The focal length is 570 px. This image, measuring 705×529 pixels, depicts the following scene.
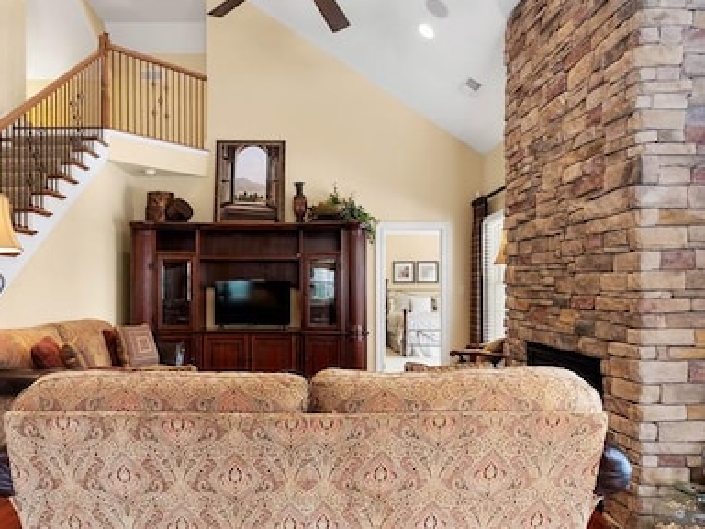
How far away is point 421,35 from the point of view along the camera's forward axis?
5.73m

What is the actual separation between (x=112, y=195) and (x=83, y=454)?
211 inches

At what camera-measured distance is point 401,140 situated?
24.6ft

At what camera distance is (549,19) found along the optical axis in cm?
399

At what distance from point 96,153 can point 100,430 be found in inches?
194

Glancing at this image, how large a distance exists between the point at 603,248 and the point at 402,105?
476 centimetres

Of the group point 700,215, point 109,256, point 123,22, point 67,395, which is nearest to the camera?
point 67,395

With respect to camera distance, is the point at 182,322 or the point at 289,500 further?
the point at 182,322

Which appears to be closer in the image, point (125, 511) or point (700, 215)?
point (125, 511)

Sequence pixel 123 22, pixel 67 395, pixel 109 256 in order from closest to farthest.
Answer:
1. pixel 67 395
2. pixel 109 256
3. pixel 123 22

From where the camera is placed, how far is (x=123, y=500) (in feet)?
5.94

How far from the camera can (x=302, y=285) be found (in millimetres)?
6806

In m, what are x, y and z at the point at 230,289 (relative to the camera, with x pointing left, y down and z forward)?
(1.52, 0.31, 6.90)

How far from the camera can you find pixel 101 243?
6232mm

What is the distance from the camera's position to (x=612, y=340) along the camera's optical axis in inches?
123

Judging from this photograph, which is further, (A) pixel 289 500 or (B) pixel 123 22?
(B) pixel 123 22

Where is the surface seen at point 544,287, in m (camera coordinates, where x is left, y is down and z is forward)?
(-1.29, 0.16, 4.00)

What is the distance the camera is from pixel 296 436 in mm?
1836

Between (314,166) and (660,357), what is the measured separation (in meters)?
5.19

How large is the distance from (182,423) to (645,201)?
2.43 meters

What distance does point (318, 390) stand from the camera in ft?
6.45

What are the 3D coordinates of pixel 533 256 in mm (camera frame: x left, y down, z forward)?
(-1281, -51, 4214)

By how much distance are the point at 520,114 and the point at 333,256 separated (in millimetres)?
2957
